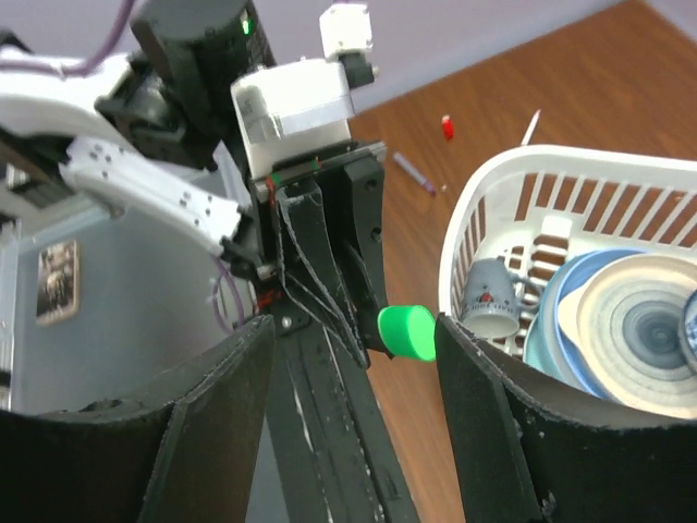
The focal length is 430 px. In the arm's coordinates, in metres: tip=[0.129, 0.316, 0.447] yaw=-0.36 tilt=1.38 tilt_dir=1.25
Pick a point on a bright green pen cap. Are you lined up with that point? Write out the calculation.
Bright green pen cap: at (405, 326)
Going straight down, the gripper lands at: (427, 447)
Gap right in the picture ≈ 0.013 m (measured parallel to the ground, though from here the point appears left of the landing spot)
Gap up in the picture ≈ 0.013 m
Picture right, in the arm's axes = (cos(yaw), sin(yaw)) = (cos(-0.36), sin(-0.36)) = (0.936, -0.352)
Picture up, in the arm's axes = (-sin(yaw), cos(yaw)) = (0.352, 0.936)
Move = gap right * picture right + gap up * picture up = 0.013 * (0.936, -0.352) + 0.013 * (0.352, 0.936) = (0.017, 0.008) m
New position = tip + move = (0.129, 0.316) + (0.017, 0.008) = (0.146, 0.324) m
Length of the move = sqrt(0.017^2 + 0.008^2) = 0.019 m
Lined up (within 0.02 m)? 0.019 < 0.02, so yes
